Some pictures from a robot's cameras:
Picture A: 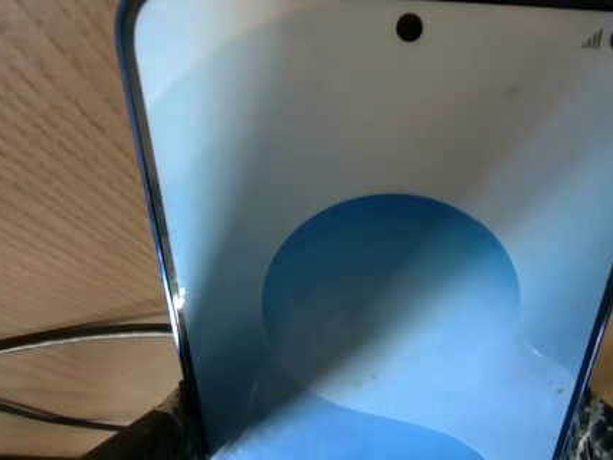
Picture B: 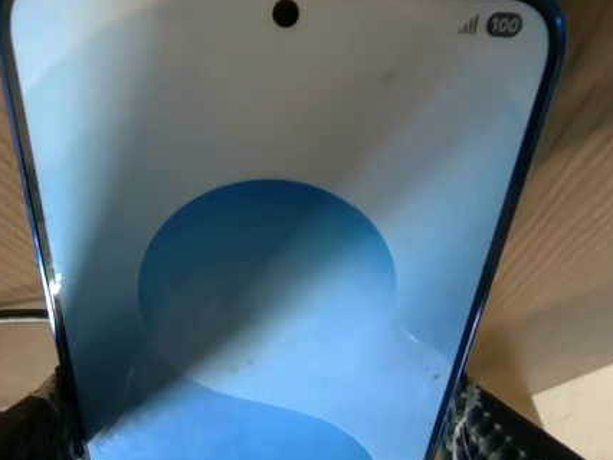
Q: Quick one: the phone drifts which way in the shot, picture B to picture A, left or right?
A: right
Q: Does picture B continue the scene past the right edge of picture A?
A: yes
